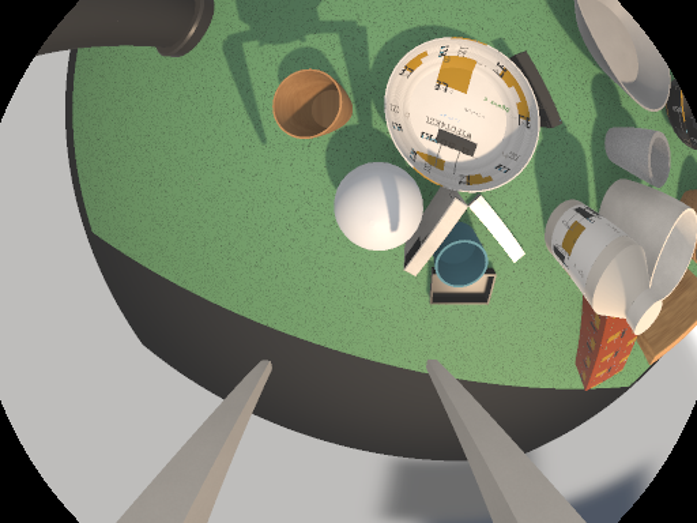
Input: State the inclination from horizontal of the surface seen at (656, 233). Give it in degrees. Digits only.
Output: 89
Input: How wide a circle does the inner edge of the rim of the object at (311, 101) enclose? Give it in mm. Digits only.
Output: 44
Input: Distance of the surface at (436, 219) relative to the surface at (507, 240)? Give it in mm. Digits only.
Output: 92
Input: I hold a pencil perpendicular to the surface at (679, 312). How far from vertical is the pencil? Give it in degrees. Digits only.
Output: 90
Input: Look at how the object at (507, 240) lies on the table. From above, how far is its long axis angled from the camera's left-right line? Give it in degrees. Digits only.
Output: 37
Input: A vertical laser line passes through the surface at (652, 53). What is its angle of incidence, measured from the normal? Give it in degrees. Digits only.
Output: 55
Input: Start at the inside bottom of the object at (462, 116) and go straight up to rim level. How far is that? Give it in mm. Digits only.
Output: 26
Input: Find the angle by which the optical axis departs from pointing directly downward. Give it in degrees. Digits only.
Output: 35
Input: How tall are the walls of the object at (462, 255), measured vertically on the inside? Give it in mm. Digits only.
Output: 35
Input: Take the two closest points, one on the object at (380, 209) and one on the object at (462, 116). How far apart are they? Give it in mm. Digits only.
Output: 6
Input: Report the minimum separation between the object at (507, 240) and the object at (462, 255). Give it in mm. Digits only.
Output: 11
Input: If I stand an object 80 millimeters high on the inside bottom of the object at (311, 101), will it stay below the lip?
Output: no
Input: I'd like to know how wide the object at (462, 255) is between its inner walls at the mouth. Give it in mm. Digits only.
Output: 41
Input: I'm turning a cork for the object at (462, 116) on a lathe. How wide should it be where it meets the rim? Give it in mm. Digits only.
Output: 111
